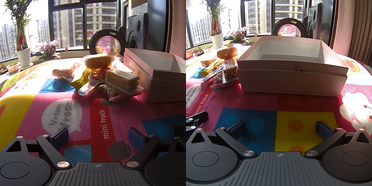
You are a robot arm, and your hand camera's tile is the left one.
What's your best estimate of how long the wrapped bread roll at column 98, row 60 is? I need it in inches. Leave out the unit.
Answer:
2.6
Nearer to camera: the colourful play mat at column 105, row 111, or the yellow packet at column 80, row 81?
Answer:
colourful play mat
